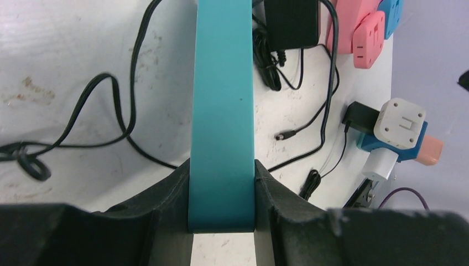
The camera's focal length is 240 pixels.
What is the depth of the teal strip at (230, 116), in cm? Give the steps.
True size ~ 2.9 cm
Edge pixels: (193, 116), (253, 116)
Size in pixels = 253 - 193 = 60 px
Distance = focal length * true size / size in pixels = 240 * 2.9 / 60 = 11.6 cm
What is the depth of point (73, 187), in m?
0.15
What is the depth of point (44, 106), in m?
0.13
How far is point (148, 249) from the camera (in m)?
0.06
